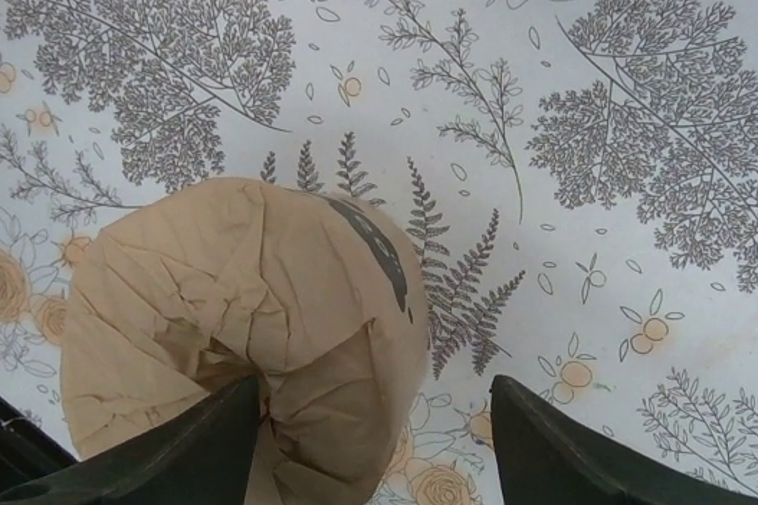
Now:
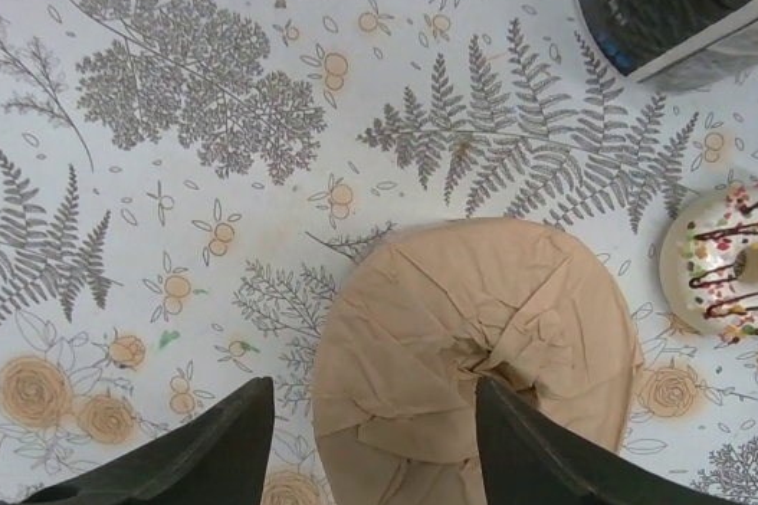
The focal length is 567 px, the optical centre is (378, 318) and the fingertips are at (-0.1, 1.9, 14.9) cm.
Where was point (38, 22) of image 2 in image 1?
[511, 43]
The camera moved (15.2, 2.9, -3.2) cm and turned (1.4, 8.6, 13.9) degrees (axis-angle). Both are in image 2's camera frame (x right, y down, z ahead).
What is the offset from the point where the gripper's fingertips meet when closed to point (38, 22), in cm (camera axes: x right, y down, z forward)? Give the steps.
In image 1: (511, 43)
Lens distortion: small
Corrected for the turn = (511, 43) rotated by (-1.4, -8.6, -13.9) degrees = (358, 51)
Disparity in x = 358 - 38 = 320 px
Pixels from centre = 358 - 378 = -20 px
Depth = (focal length * move right - pixels from centre * move ahead) / disparity = (567 * 15.2 - (-20) * (-3.2)) / 320 = (8618.4 - 64) / 320 = 8554.4 / 320 = 26.7 cm
Right of the camera: about -16.3 cm
Down from the camera: about -14.1 cm
From the fingertips = (right, down, depth) - fingertips = (-16.3, -14.1, 26.7) - (-0.1, 1.9, 14.9) = (-16.2, -16.0, 11.8) cm
If I closed now, would that point be between the fingertips? no
